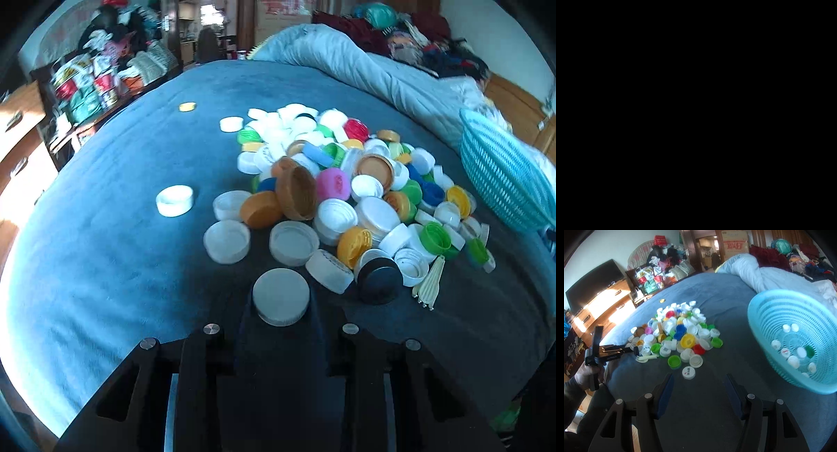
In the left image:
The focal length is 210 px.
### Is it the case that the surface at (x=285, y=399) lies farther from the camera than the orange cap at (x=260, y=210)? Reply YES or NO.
NO

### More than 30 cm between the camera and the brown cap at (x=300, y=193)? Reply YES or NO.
NO

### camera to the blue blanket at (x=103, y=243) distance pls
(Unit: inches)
About 5.5 in from the camera.

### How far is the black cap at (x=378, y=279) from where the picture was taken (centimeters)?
About 11.7 cm from the camera.

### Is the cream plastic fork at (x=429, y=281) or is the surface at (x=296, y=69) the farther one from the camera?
The surface at (x=296, y=69) is the farther one.

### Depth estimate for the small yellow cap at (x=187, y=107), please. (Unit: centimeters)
Depth: 33.0 cm.

